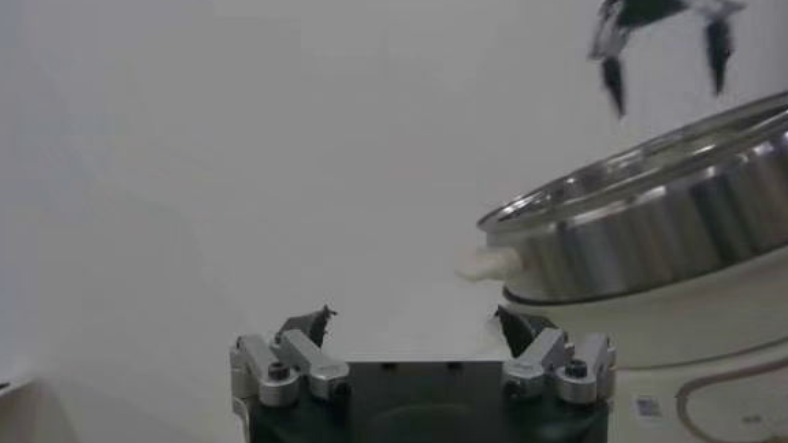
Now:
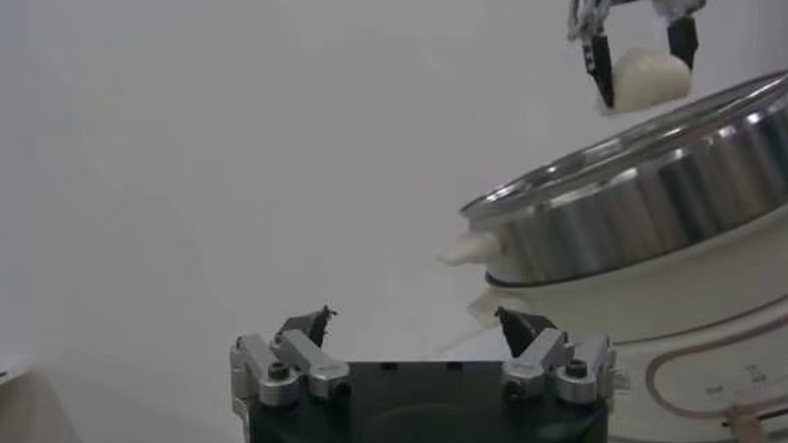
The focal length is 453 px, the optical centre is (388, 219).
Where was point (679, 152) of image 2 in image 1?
[711, 170]
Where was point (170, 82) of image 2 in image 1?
[180, 90]
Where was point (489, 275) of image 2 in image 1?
[507, 291]
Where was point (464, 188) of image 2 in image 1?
[476, 199]
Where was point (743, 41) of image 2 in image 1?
[759, 53]
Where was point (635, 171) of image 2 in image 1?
[664, 189]
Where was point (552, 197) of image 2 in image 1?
[575, 214]
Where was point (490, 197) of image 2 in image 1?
[507, 209]
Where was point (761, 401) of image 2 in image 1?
out of view
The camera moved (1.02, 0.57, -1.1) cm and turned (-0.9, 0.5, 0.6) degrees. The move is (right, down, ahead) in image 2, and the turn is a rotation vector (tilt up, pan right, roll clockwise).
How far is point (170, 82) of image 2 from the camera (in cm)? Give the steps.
Match in image 1: (180, 90)
Lens distortion: small
Corrected for the turn = (180, 90) rotated by (0.9, -0.5, -0.6) degrees = (173, 84)
Disparity in x = 173 − 170 = 3 px, too small to triangulate
Depth ≈ 64.8 cm
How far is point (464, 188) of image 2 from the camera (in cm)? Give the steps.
Match in image 1: (476, 199)
Lens distortion: small
Corrected for the turn = (476, 199) rotated by (0.9, -0.5, -0.6) degrees = (472, 191)
Disparity in x = 472 − 464 = 8 px, too small to triangulate
Depth ≈ 73.6 cm
